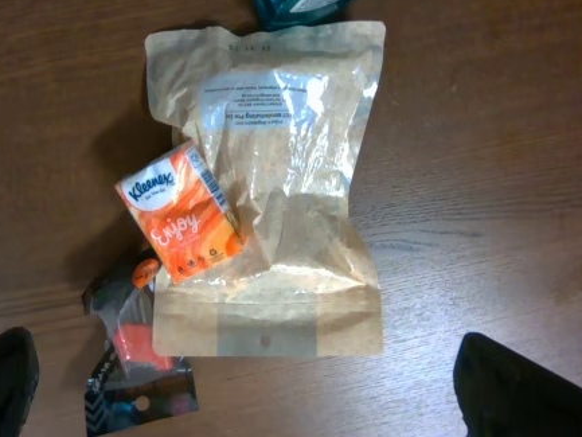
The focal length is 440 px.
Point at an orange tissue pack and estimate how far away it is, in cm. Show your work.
Position in the image: (172, 195)
Edges: (153, 162), (212, 265)
Size in pixels = sqrt((212 - 153)**2 + (265 - 162)**2) = 119 px
Physical size ~ 7.2 cm
Distance from the camera = focal length * physical size / size in pixels = 440 * 7.2 / 119 = 26.6 cm
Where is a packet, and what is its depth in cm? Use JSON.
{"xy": [265, 94], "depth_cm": 26.0}
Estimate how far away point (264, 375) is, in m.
0.34
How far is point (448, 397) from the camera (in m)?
0.36
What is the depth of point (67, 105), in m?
0.29
